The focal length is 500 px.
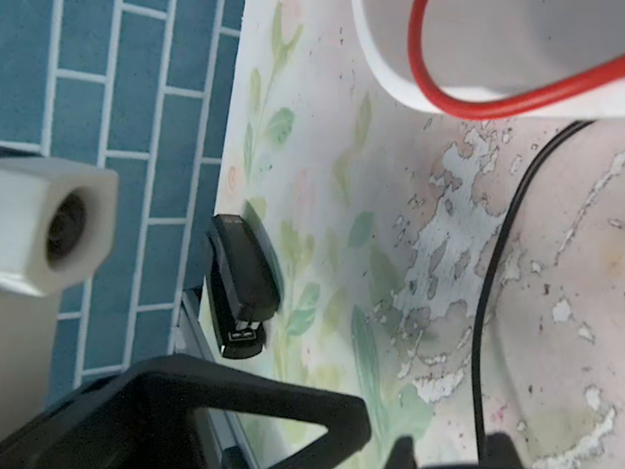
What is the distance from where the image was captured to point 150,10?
19.28 inches

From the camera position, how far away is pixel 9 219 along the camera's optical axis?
0.145 m

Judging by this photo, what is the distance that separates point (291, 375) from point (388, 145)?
0.168m

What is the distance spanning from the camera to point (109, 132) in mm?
520

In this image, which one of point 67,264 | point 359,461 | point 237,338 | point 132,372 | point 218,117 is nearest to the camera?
point 67,264

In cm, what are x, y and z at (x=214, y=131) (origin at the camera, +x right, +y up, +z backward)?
(-9.4, 10.1, -55.3)

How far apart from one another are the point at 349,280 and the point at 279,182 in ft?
0.384

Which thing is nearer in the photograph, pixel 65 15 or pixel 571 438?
pixel 571 438

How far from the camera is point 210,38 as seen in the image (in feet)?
1.692

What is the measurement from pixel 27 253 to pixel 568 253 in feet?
0.488

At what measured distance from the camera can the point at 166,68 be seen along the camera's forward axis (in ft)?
1.685

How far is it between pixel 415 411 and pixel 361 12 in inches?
6.31

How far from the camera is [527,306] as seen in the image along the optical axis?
16.5 cm

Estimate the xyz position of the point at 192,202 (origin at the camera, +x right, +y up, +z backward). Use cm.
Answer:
(-11.7, 3.4, -57.6)

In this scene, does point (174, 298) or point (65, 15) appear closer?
point (65, 15)

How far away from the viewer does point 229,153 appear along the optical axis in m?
0.482

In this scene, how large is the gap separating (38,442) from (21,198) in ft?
0.191

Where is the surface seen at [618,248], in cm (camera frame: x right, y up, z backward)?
(9.0, -0.5, -13.2)

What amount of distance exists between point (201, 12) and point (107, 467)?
1.398 ft

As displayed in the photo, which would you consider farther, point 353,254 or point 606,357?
point 353,254

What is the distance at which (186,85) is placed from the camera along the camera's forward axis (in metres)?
0.526

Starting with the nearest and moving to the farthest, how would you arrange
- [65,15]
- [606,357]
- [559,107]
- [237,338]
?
[559,107], [606,357], [237,338], [65,15]

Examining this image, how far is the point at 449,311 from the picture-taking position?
203 millimetres
